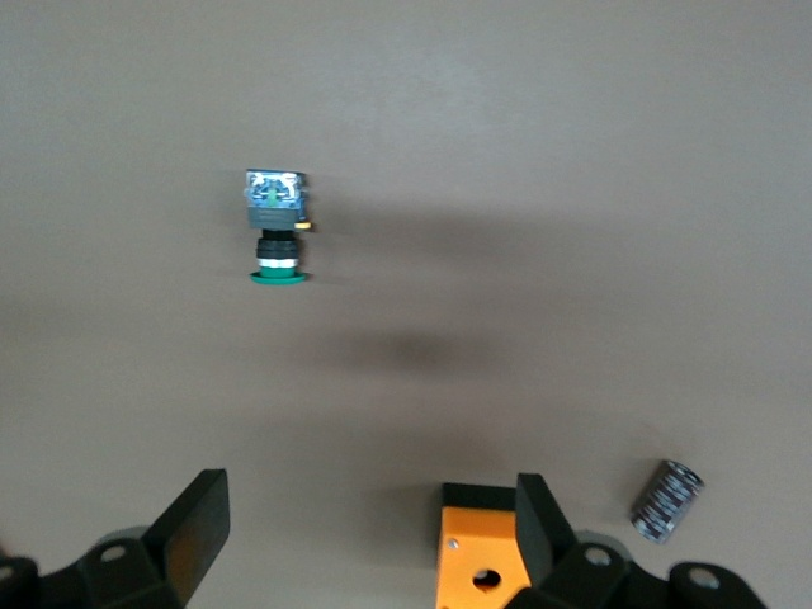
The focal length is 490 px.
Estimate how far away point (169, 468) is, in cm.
42.5
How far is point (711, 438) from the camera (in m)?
0.398
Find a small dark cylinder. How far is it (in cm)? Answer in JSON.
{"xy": [666, 501], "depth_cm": 39.2}
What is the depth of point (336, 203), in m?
0.354
